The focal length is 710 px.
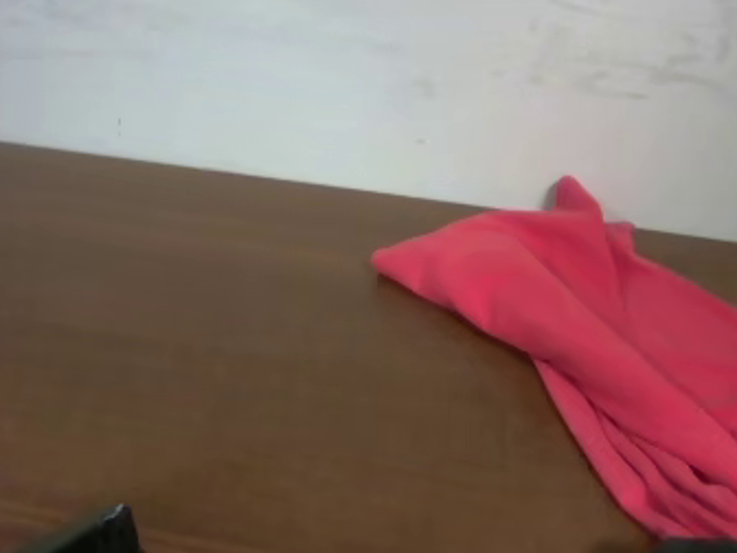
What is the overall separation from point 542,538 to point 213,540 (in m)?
0.14

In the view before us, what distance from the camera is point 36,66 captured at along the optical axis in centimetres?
65.7

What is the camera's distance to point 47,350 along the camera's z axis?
0.42 metres

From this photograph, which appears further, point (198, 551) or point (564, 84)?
point (564, 84)

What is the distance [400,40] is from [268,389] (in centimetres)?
31.8

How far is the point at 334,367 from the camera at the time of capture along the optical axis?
16.25 inches

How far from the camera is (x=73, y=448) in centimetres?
35.4

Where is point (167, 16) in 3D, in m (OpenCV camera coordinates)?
(-0.160, -0.212, 0.610)

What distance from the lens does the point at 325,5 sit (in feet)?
1.89

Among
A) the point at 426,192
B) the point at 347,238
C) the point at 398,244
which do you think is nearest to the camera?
the point at 398,244

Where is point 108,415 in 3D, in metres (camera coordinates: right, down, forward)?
(-0.126, 0.069, 0.374)

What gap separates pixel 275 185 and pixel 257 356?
0.26 metres

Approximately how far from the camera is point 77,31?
633 millimetres

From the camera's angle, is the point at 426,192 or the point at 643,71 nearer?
the point at 643,71

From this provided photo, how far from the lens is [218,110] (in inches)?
25.19

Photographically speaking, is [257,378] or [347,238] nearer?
[257,378]

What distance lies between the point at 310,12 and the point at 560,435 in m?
0.39

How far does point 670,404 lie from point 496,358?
0.373 feet

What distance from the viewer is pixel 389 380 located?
40.3 centimetres

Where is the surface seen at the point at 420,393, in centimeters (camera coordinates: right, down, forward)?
(3.0, 6.5, 39.3)

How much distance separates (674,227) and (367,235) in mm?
270

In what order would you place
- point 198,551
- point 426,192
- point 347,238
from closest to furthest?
point 198,551 < point 347,238 < point 426,192

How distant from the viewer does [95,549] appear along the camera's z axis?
3.49 inches
